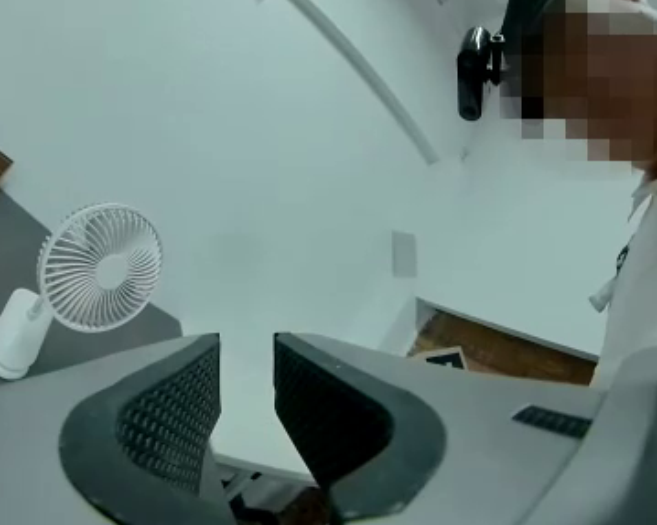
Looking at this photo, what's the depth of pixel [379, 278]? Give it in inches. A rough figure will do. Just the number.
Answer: 59
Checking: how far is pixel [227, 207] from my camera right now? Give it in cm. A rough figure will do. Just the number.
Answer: 95
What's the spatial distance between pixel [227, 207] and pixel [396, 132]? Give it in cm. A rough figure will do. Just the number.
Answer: 97
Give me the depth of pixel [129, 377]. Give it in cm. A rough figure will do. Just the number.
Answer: 7
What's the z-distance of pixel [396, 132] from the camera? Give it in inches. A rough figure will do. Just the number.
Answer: 54
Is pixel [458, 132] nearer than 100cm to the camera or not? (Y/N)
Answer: N.
